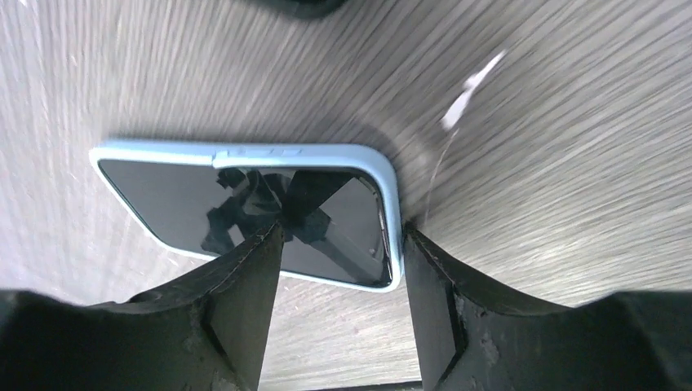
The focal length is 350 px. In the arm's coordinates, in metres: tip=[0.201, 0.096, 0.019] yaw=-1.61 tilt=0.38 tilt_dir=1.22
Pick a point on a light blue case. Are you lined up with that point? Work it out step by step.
Light blue case: at (295, 151)
Spot straight below the gripper: (340, 236)
Gap right in the picture ~ -0.019 m
Gap up in the picture ~ 0.037 m
Picture right, in the arm's axes = (cos(yaw), sin(yaw)) = (cos(-1.61), sin(-1.61)) = (-0.039, -0.999)
Picture up, in the arm's axes = (-sin(yaw), cos(yaw)) = (0.999, -0.039)
Move = gap right * picture right + gap up * picture up = -0.019 * (-0.039, -0.999) + 0.037 * (0.999, -0.039) = (0.038, 0.018) m
Goal = tip + move = (0.201, 0.096) + (0.038, 0.018) = (0.239, 0.114) m
Length of the move = sqrt(0.038**2 + 0.018**2) = 0.042 m
Lined up (within 0.02 m)? 0.042 >= 0.02, so no
